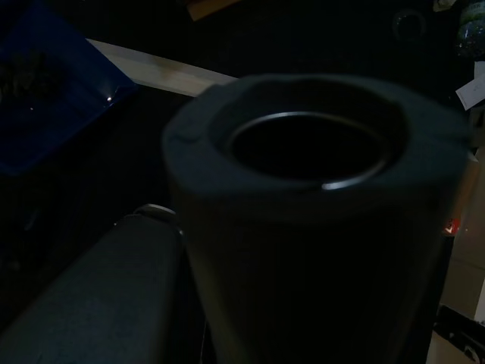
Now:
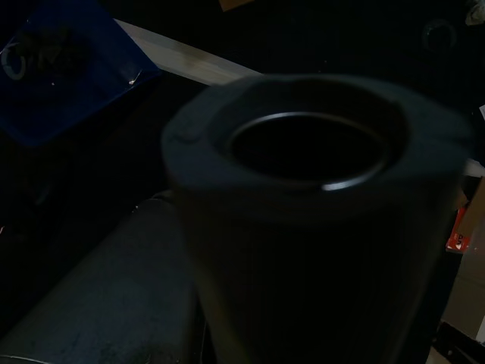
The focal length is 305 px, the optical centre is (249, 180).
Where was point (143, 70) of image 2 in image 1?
[120, 87]
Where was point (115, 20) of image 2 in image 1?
[87, 39]
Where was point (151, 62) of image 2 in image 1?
[127, 78]
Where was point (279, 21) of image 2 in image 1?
[250, 25]
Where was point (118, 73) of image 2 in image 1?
[95, 92]
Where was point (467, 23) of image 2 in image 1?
[435, 9]
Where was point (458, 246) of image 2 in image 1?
[449, 229]
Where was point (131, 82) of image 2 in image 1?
[109, 99]
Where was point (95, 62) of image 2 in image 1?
[72, 83]
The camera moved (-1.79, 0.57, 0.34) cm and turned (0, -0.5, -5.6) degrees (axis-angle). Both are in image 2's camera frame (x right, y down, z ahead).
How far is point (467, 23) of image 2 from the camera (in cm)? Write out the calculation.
In image 1: (435, 9)
Lens distortion: small
With the camera's turn undone = (435, 9) rotated by (0, 0.5, 5.6) degrees = (455, 27)
Parallax in x = 455 - 467 = -12 px
Pixels from centre = 455 - 249 = 206 px
Depth = (focal length × move right - pixels from centre × move ahead) / parallax = (305 × (-1.79) - 206 × 0.34) / (-12) = (-545.95 - 70.04) / (-12) = -615.99 / (-12) = 51.3 cm
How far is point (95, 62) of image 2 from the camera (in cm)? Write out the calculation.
In image 1: (72, 83)
Lens distortion: small
With the camera's turn undone = (72, 83) rotated by (0, 0.5, 5.6) degrees = (86, 67)
Parallax in x = 86 - 95 = -9 px, too small to triangulate
Depth ≈ 44.9 cm
